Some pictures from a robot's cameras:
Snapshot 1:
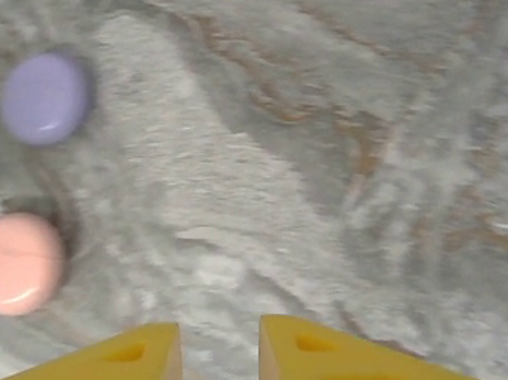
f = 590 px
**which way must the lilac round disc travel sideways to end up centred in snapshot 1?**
Right.

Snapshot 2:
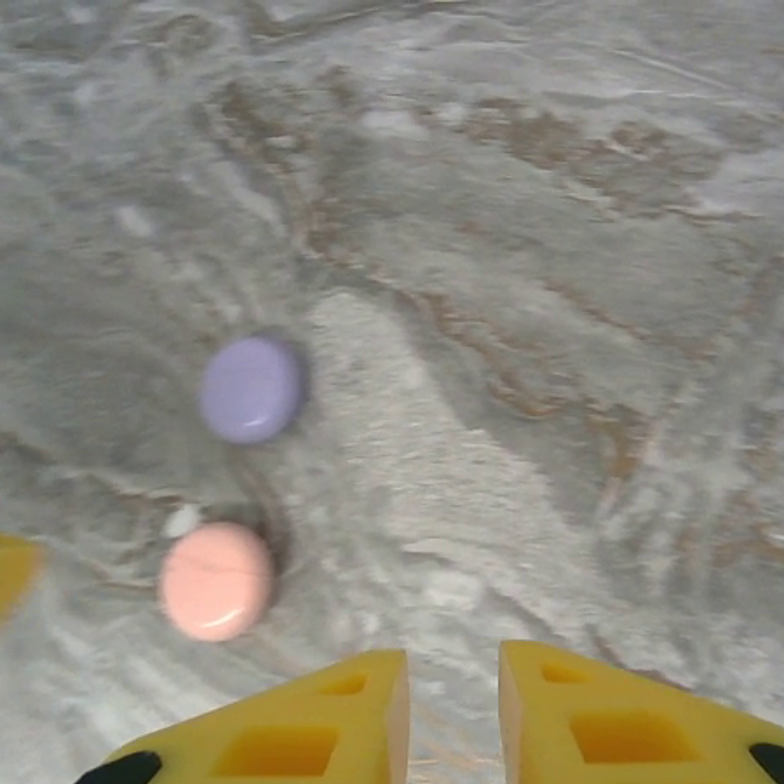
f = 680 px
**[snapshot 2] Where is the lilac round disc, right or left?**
Left.

